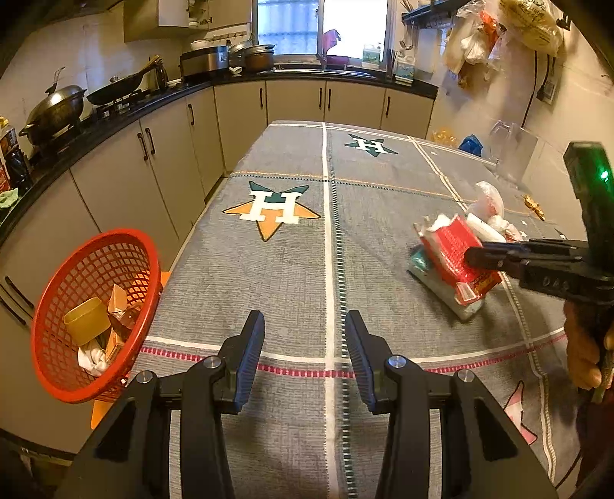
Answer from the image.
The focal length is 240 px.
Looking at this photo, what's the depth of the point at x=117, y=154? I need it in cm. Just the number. 58.9
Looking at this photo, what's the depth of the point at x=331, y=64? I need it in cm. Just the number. 135.6
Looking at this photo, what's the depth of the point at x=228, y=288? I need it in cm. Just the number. 18.1
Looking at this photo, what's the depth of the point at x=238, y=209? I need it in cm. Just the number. 25.0
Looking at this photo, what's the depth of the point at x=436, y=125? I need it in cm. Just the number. 112.0
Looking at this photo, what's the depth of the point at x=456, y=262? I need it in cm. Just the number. 16.8
